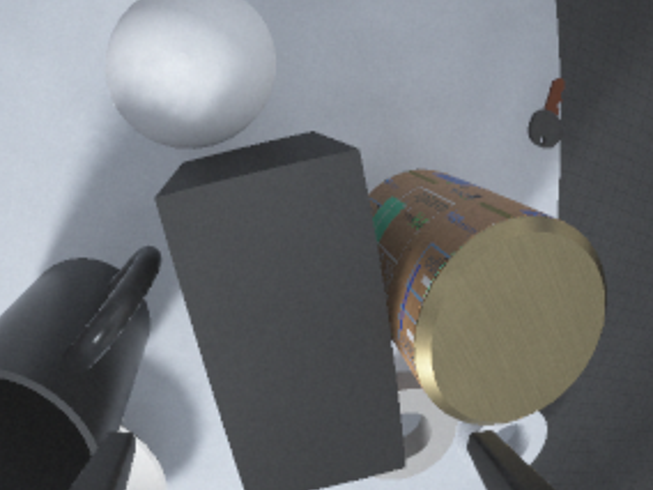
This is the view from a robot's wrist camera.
<question>Relative to the camera, is the key at (548, 118) farther off than the block at (288, 311)?</question>
<answer>Yes</answer>
<question>distance the ball at (189, 65) and the can at (486, 295)
Measure in inches. Use a full sentence.</question>
<answer>Going straight from the ball at (189, 65) to the can at (486, 295) covers 4.7 inches.</answer>
<question>Need the farther of the mug at (14, 424) and the can at (486, 295) from the camera. Use a full sentence.</question>
<answer>Of the mug at (14, 424) and the can at (486, 295), the camera is farther from the mug.</answer>
<question>Depth-wise, which is further back, pixel (592, 254) or pixel (497, 175)? Use a full sentence.</question>
<answer>Checking pixel (592, 254) against pixel (497, 175), the farther from the camera turns out to be pixel (497, 175).</answer>
<question>quick check: the ball at (189, 65) or pixel (203, 373) closer to cam? Use a full sentence.</question>
<answer>In the comparison between the ball at (189, 65) and pixel (203, 373), the closer to the camera is the ball at (189, 65).</answer>
<question>Which is further into the scene, pixel (334, 111) or pixel (580, 224)? Use a full sentence.</question>
<answer>Of the pair pixel (334, 111) and pixel (580, 224), the one farther out is pixel (580, 224).</answer>
<question>Are the camera and pixel (401, 238) more than 3.5 inches apart?</question>
<answer>Yes</answer>
<question>Depth reading at pixel (212, 366)? Measure in inches. Tell me briefly.</question>
<answer>The scene depth at pixel (212, 366) is 6.5 inches.</answer>
